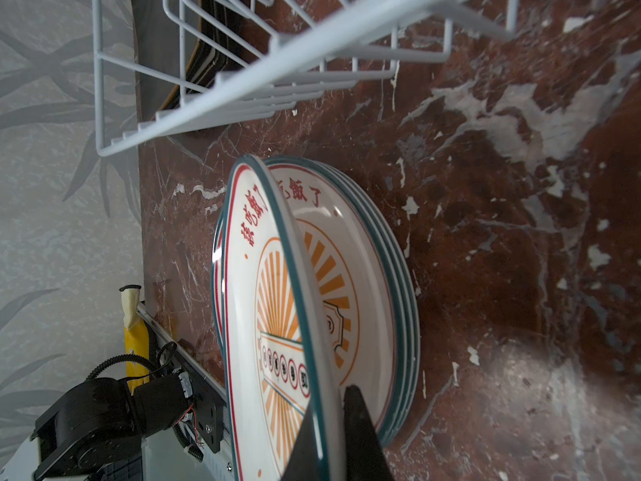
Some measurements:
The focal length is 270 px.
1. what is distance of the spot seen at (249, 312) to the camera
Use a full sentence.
The camera is separated from the spot seen at (249, 312) by 0.206 m.
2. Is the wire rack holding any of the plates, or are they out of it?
The plates are out of it
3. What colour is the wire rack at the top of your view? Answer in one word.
White
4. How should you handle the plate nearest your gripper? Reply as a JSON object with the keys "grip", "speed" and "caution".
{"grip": "pinch the rim firmly but gently", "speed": "slow", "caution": "avoid knocking it against the other plates or the rack, as it could chip"}
